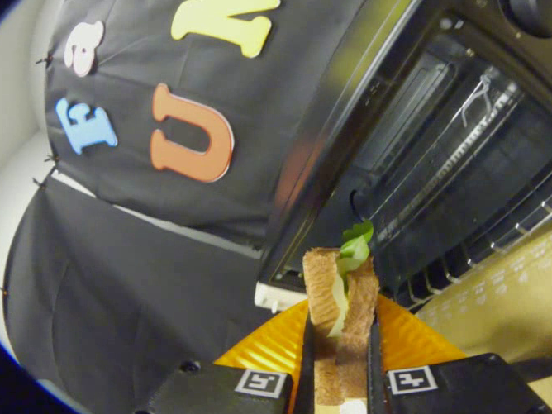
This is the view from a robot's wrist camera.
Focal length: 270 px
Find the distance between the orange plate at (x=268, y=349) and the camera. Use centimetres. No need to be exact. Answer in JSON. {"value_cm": 9}
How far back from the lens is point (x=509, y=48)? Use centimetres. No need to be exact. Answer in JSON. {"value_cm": 6}
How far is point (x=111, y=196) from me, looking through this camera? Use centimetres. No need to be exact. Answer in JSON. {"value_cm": 106}
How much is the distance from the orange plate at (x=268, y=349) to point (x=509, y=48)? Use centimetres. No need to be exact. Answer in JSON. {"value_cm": 18}
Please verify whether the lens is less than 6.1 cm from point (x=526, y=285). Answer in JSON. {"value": false}
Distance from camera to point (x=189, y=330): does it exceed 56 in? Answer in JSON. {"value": false}
